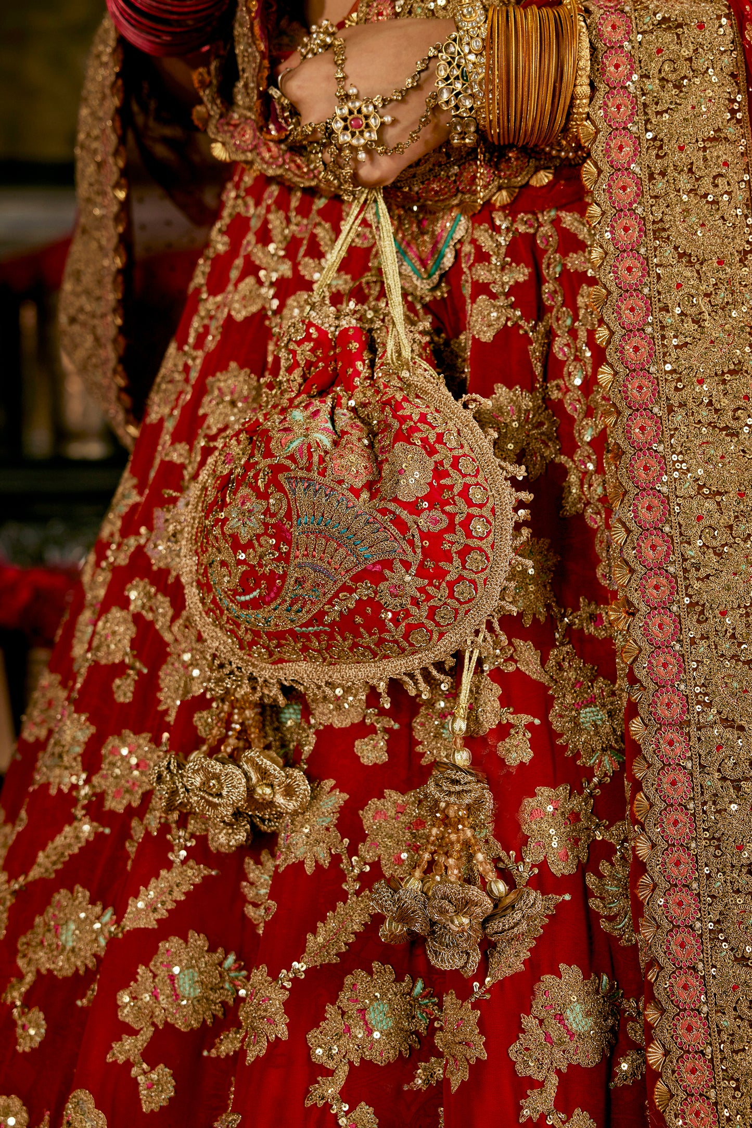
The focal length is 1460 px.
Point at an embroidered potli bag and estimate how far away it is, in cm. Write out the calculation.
Location: (349, 585)
Edge pixels: (355, 201), (389, 940)
Apparent span = sqrt((389 - 355)^2 + (940 - 201)^2) = 740 px
Physical span ≈ 36.0 cm
Depth = focal length * physical span / apparent span = 1460 * 36.0 / 740 = 71.0 cm
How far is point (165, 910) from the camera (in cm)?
77.8
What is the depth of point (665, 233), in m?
0.741
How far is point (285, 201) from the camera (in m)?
0.860
